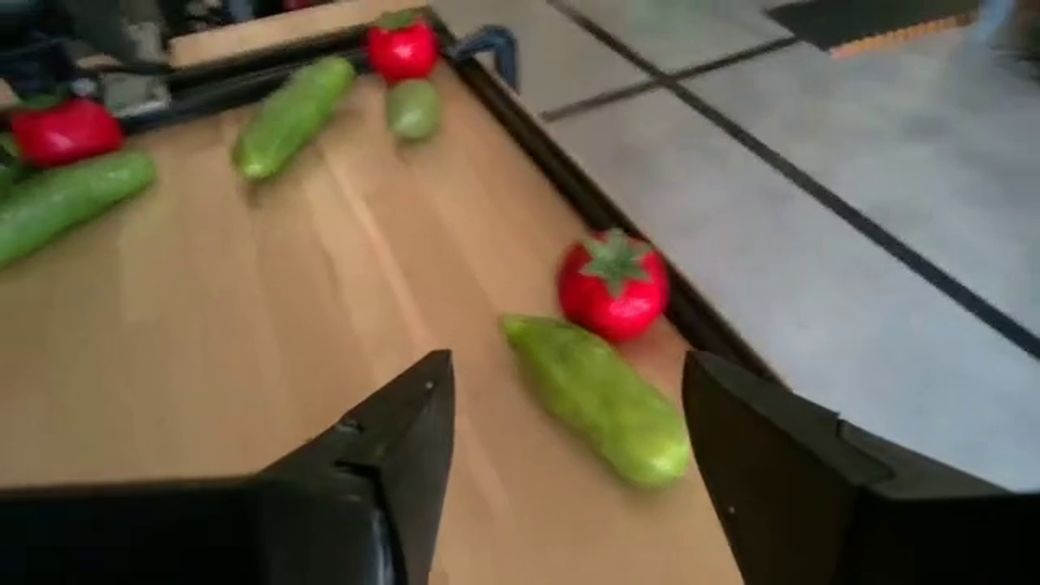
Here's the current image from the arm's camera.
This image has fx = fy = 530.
**Compute the position of the green pod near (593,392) relative to the camera in inches. Axis convention: x right, y down, z forward.**
(1.6, 2.1, 11.0)

